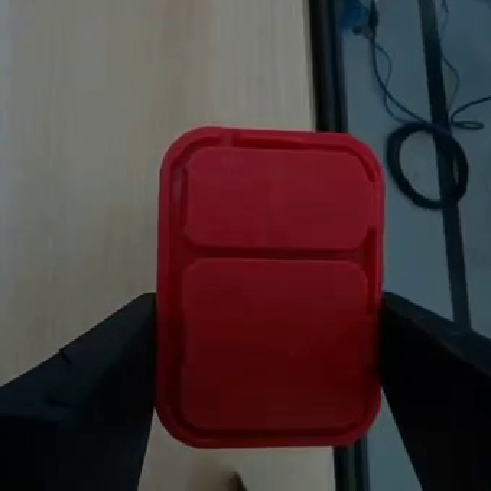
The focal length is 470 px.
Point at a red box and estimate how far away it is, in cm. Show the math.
Location: (269, 194)
Edges: (266, 445), (273, 132)
Span in pixels = √((273 − 266)² + (445 − 132)²) = 313 px
Real span ≈ 6.2 cm
Distance from the camera = focal length × real span / span in pixels = 470 × 6.2 / 313 = 9.3 cm
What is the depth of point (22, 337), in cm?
16.9
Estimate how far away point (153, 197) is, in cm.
19.3
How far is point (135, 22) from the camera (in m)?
0.20
